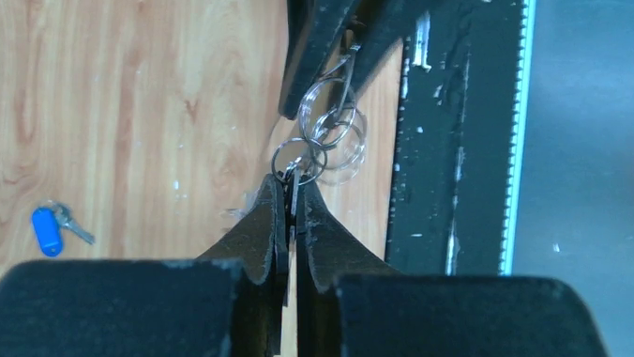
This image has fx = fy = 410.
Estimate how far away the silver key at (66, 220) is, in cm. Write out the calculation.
Physical span ~ 4.5 cm
Opposite edges: (55, 207), (86, 242)
Span in pixels = sqrt((86 - 55)**2 + (242 - 207)**2) = 47 px
Depth = focal length * physical span / span in pixels = 410 * 4.5 / 47 = 39.3 cm
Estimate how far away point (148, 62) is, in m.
0.393
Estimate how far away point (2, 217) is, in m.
0.386
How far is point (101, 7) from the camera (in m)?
0.390
